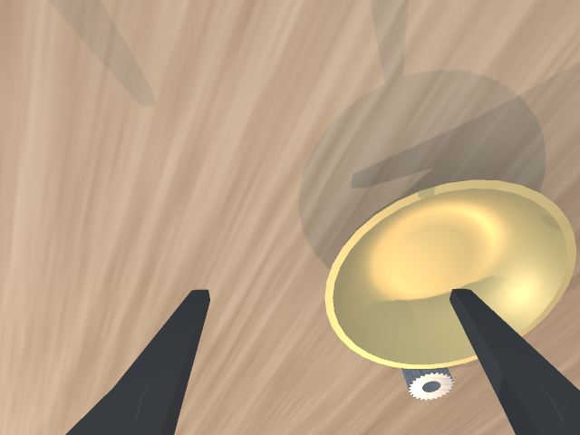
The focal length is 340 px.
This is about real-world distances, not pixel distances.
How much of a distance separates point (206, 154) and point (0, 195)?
0.081 meters

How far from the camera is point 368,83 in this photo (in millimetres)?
113

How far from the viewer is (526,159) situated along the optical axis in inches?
5.02

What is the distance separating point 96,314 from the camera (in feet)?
0.532

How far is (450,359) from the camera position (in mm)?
152

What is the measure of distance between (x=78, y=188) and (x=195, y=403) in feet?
0.462

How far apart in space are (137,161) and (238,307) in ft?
0.262

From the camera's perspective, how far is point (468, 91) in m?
0.115

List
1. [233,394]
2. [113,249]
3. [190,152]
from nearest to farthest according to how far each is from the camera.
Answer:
1. [190,152]
2. [113,249]
3. [233,394]

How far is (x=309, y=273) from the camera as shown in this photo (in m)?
0.153

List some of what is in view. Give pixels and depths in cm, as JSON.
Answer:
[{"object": "bowl", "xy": [440, 256], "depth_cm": 14.4}, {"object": "gear", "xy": [430, 388], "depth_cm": 17.4}]

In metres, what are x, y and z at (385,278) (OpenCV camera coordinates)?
(0.042, 0.027, 0.150)

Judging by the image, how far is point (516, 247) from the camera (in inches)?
5.40

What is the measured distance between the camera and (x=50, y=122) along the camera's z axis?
0.117 metres

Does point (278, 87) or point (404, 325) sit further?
point (404, 325)

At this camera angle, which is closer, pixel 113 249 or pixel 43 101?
pixel 43 101

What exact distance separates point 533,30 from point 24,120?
168 mm

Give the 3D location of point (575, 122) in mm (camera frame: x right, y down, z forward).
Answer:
(101, -33, 121)
